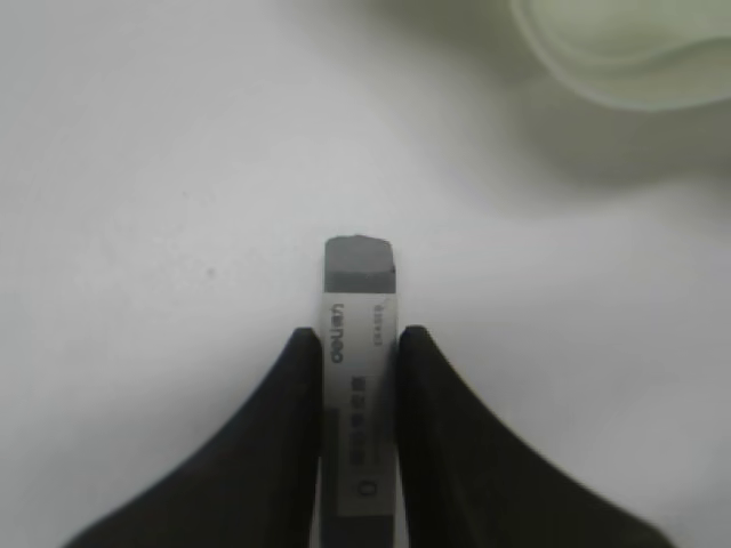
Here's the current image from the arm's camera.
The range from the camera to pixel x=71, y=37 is 13.3 cm.
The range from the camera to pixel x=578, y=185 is 13.7 cm.
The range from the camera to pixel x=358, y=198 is 13.3 cm.
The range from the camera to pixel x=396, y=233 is 13.3 cm.
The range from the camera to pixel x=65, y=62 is 13.2 cm.
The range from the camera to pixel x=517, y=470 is 7.0 cm.
